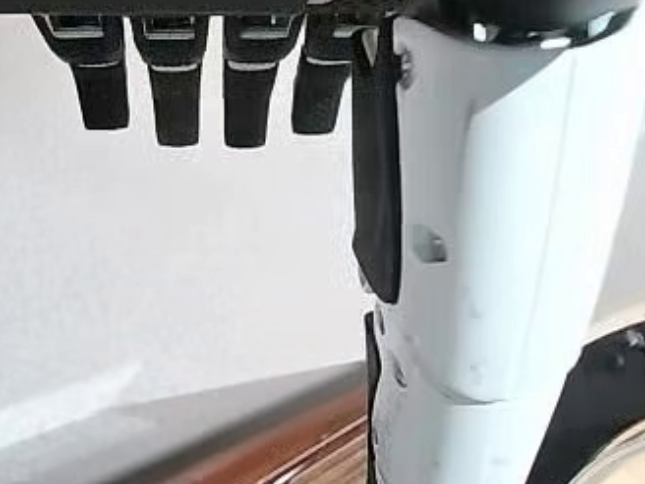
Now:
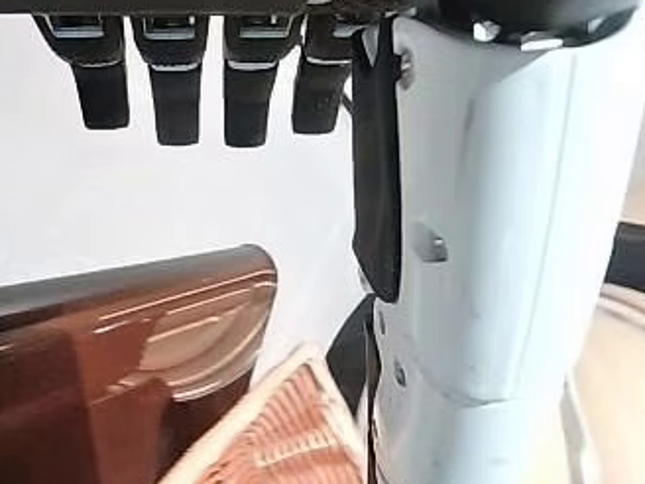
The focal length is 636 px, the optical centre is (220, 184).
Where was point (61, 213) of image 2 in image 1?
[166, 272]
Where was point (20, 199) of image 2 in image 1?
[122, 262]
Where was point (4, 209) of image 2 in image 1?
[107, 274]
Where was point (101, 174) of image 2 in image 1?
[204, 224]
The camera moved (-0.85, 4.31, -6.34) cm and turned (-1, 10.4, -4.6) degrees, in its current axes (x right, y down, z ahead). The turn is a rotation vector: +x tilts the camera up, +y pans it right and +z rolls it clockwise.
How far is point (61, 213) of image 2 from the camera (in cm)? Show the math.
In image 1: (166, 272)
Lens distortion: small
Corrected for the turn = (166, 272) rotated by (1, -10.4, 4.6) degrees = (40, 254)
Disparity in y = 254 − 213 = 41 px
Pixels from centre = 254 − 184 = 70 px
Depth = (focal length × move down − pixels from centre × move ahead) ÷ disparity = (636 × 4.31 − 70 × (-6.34)) ÷ 41 = (2741.16 − (-443.8)) ÷ 41 = 3184.96 ÷ 41 = 77.7 cm
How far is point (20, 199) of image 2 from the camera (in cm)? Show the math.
In image 1: (122, 262)
Lens distortion: small
Corrected for the turn = (122, 262) rotated by (1, -10.4, 4.6) degrees = (-6, 241)
Disparity in y = 241 − 199 = 42 px
Pixels from centre = 241 − 184 = 57 px
Depth = (focal length × move down − pixels from centre × move ahead) ÷ disparity = (636 × 4.31 − 57 × (-6.34)) ÷ 42 = (2741.16 − (-361.38)) ÷ 42 = 3102.54 ÷ 42 = 73.9 cm
